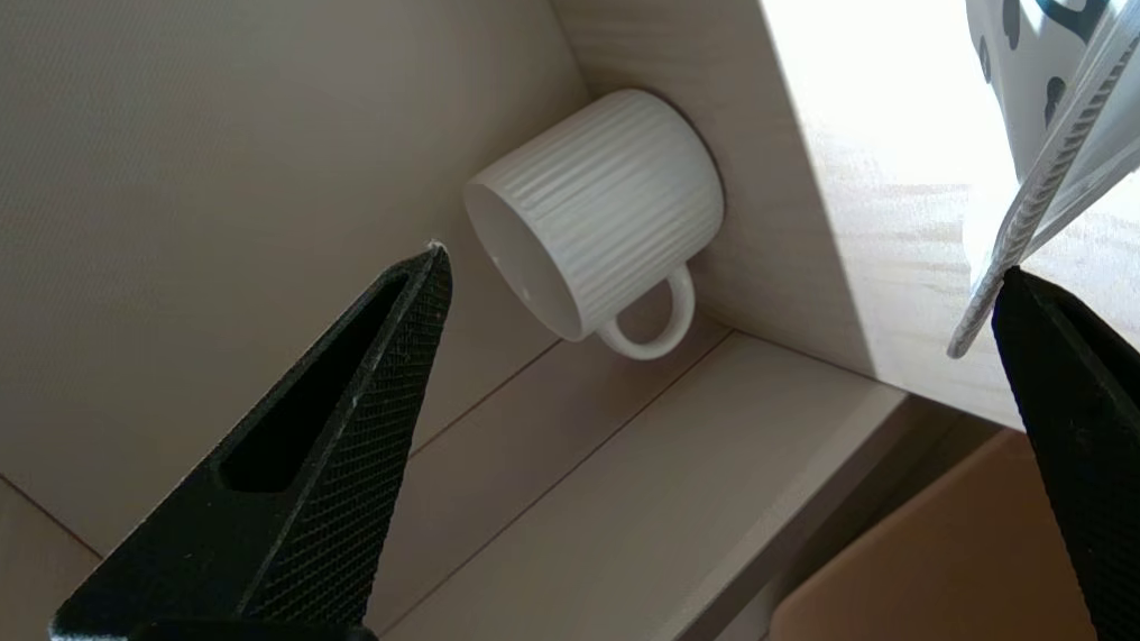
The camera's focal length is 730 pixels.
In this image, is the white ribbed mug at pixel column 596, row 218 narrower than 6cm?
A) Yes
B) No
B) No
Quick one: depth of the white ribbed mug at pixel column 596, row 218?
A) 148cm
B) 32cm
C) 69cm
B) 32cm
